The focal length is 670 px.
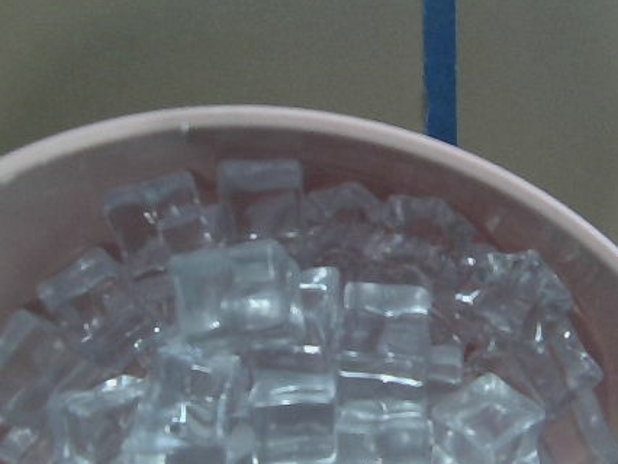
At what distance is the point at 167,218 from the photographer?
16.3cm

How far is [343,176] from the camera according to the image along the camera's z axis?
0.527 feet

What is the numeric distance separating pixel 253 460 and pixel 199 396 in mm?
21

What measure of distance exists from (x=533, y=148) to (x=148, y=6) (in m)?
0.13

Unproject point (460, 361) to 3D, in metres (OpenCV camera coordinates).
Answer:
(0.038, 0.033, 0.165)

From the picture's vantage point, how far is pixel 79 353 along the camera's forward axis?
0.598 ft

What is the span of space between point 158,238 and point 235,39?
77mm

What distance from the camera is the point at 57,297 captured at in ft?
0.60

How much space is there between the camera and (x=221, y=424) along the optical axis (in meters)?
0.16

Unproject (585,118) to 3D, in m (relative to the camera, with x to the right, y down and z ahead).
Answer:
(0.087, -0.036, 0.206)

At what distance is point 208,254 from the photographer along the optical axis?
0.489ft

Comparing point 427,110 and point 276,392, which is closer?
point 276,392

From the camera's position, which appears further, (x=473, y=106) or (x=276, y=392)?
(x=473, y=106)

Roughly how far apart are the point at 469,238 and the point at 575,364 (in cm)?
4.2

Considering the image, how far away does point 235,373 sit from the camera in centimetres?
15.9

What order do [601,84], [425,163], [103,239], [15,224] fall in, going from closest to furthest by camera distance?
1. [425,163]
2. [15,224]
3. [103,239]
4. [601,84]

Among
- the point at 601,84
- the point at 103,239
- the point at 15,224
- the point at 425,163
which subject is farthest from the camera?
the point at 601,84

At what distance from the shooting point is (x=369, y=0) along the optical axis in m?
0.20

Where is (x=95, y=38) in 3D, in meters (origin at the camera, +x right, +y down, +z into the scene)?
(-0.065, -0.059, 0.214)

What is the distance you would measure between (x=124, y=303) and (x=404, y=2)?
0.12 metres

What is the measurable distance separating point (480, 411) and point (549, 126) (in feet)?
0.31

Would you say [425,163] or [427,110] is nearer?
[425,163]

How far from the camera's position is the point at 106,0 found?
21.2cm
